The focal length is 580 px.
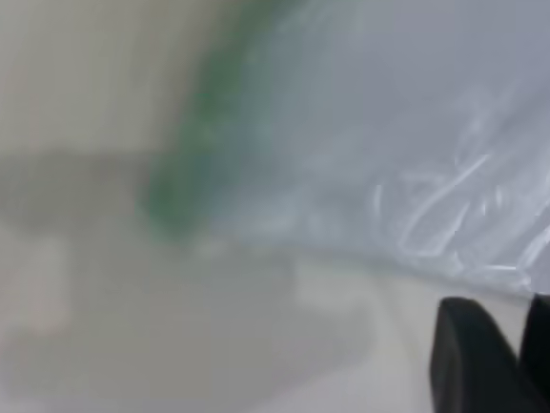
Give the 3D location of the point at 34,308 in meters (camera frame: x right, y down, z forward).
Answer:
(-0.098, 0.042, 0.240)

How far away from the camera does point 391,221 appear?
278 mm

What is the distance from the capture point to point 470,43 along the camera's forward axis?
0.284 meters

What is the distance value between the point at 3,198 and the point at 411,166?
180 mm

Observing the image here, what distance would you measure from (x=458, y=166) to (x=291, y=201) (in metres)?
0.087

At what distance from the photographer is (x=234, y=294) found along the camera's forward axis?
26.1 cm

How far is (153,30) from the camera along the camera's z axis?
246 millimetres

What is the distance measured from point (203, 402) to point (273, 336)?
42 millimetres

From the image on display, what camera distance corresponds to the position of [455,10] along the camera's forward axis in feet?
0.921

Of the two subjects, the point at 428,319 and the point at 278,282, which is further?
the point at 278,282

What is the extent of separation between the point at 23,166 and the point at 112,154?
0.113 ft

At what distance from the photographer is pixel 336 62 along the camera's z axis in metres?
0.267

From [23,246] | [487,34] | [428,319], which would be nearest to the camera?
[428,319]

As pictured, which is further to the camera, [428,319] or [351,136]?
[351,136]

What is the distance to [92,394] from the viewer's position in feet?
0.811

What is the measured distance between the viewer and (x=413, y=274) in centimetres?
28.3

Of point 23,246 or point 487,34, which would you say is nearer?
point 23,246

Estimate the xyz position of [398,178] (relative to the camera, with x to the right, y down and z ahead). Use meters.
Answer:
(0.059, -0.013, 0.278)

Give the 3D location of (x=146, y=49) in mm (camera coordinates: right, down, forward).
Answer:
(-54, -66, 246)

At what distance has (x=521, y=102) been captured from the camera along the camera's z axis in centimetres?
29.3

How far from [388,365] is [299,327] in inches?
1.94

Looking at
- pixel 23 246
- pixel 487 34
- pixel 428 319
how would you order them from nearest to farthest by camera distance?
pixel 428 319 → pixel 23 246 → pixel 487 34

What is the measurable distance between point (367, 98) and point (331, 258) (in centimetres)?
7.6
